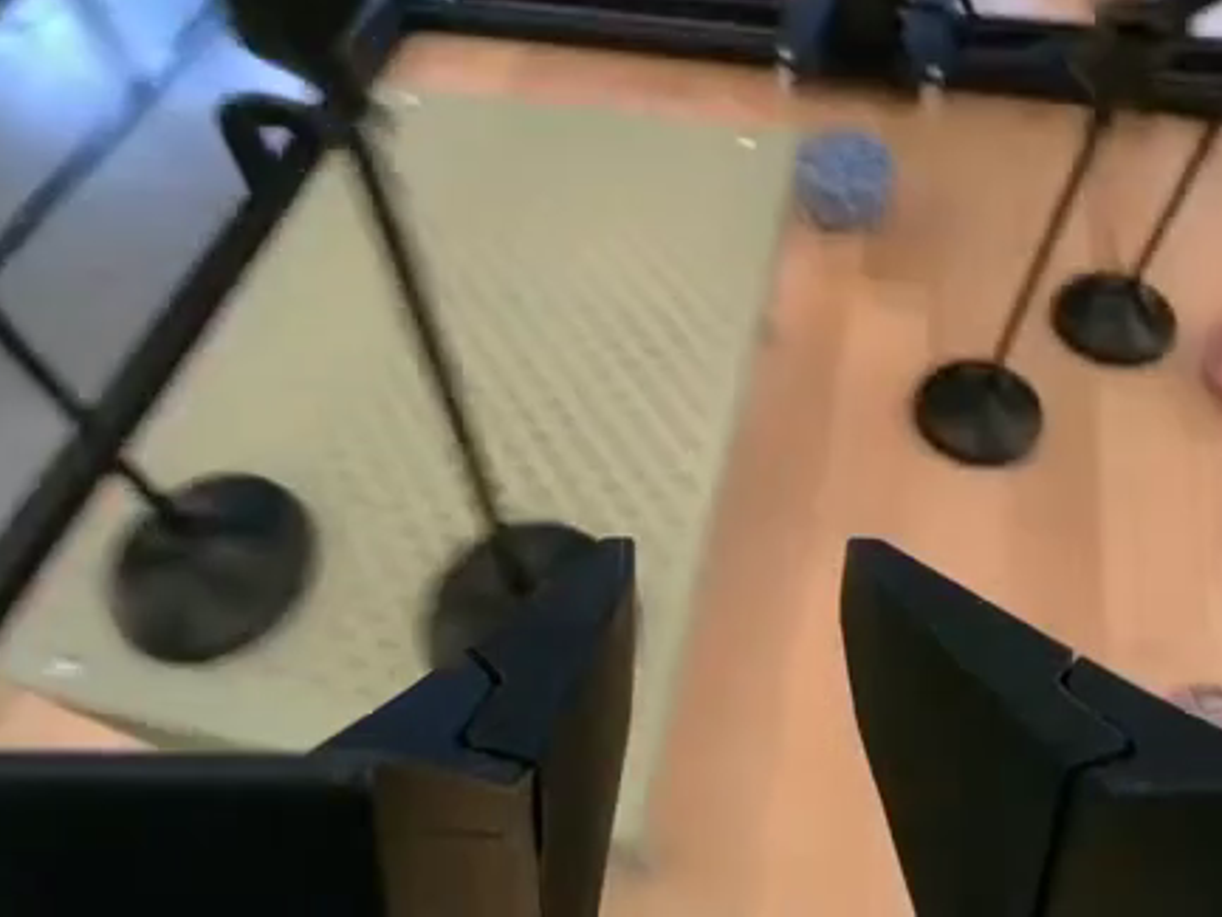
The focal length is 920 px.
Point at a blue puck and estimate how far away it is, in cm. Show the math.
Pixel: (848, 159)
Endpoints: (845, 131), (845, 229)
Size in the image = 229 - 131 = 98 px
Real size ~ 6.4 cm
Depth = focal length * real size / size in the image = 920 * 6.4 / 98 = 60.1 cm
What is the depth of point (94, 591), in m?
0.307
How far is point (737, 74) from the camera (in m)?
0.700
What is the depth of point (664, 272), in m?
0.390
